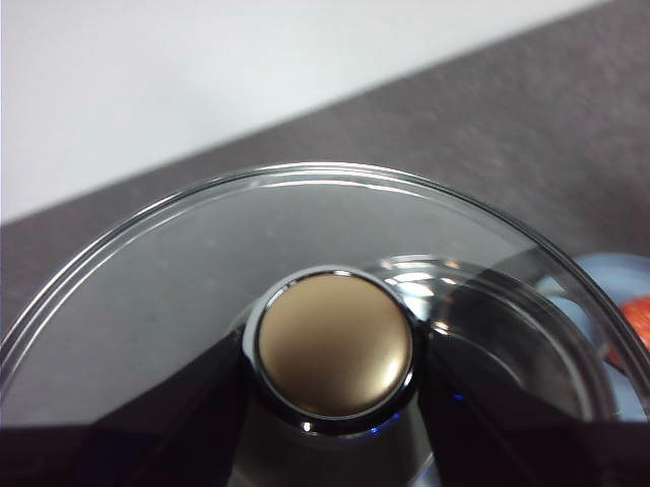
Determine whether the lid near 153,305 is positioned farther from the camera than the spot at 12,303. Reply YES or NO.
NO.
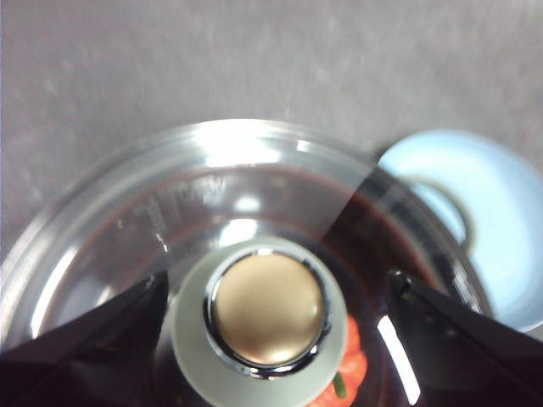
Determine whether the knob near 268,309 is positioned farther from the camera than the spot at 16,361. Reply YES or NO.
YES.
